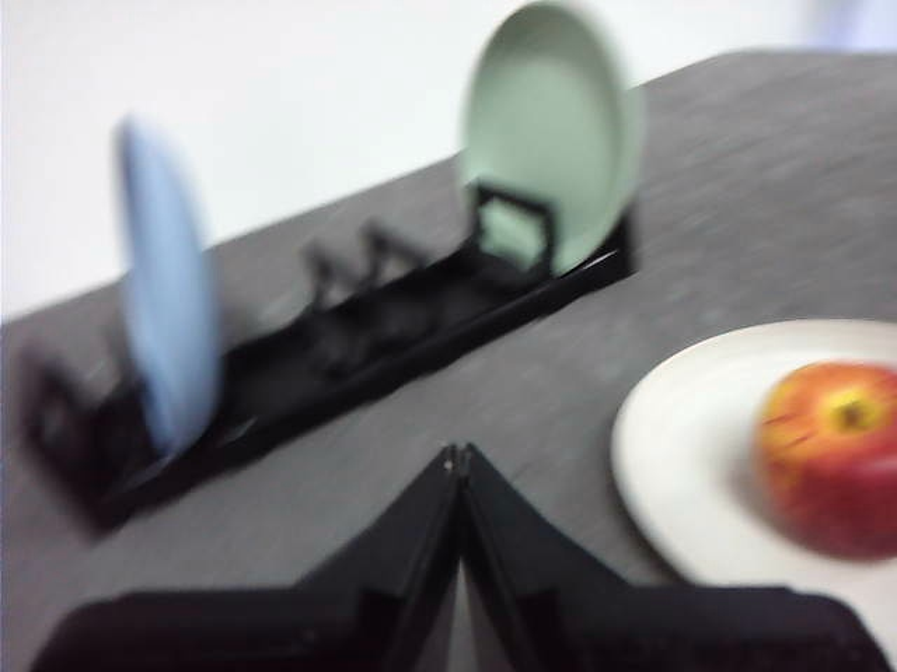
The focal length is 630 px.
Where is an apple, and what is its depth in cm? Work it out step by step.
Position in the image: (827, 433)
Opposite edges: (826, 363), (826, 549)
Size in pixels = 549 - 363 = 186 px
Actual size ≈ 7.5 cm
Depth = focal length · actual size / size in pixels = 630 · 7.5 / 186 = 25.4 cm
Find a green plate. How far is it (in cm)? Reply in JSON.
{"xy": [552, 122], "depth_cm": 47.7}
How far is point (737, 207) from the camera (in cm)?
54.0
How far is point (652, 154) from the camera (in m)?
0.689
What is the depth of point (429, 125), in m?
0.827
